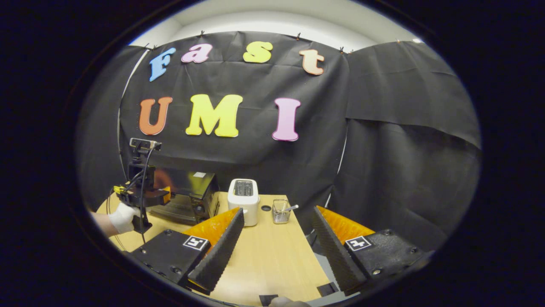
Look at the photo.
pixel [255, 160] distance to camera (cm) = 82.6
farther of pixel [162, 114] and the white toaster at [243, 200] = pixel [162, 114]
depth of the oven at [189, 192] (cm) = 39.4
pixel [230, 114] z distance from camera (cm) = 76.7
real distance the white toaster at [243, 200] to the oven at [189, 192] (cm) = 20.1
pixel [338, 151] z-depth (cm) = 89.8
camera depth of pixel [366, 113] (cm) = 66.2
